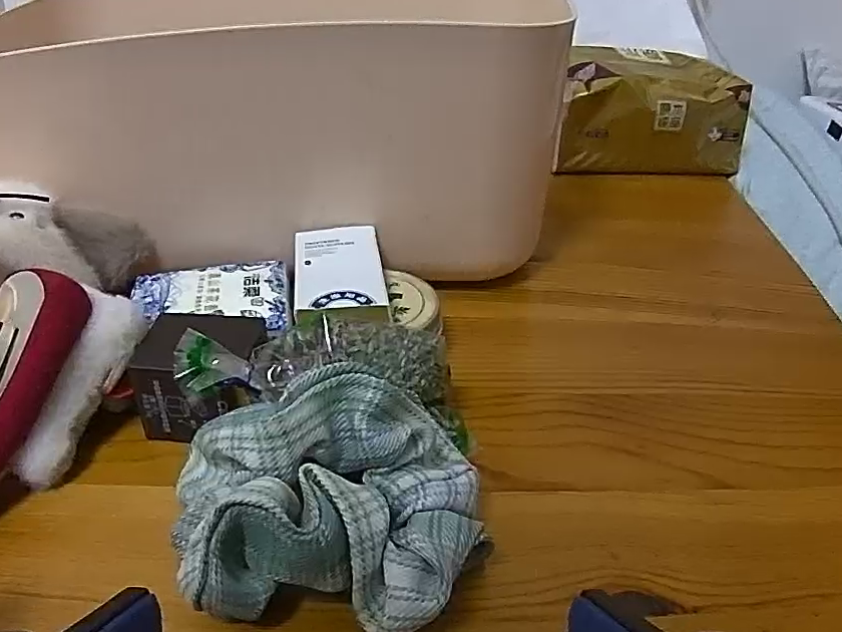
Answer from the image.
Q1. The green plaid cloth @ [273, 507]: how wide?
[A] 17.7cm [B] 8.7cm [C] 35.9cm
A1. [B]

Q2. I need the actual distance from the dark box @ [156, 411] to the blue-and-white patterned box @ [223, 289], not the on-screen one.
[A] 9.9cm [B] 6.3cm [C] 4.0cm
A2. [B]

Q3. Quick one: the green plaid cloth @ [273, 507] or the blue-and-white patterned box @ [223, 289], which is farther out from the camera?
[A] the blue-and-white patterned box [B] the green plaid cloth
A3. [A]

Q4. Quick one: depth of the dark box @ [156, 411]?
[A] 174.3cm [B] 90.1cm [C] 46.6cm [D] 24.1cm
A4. [D]

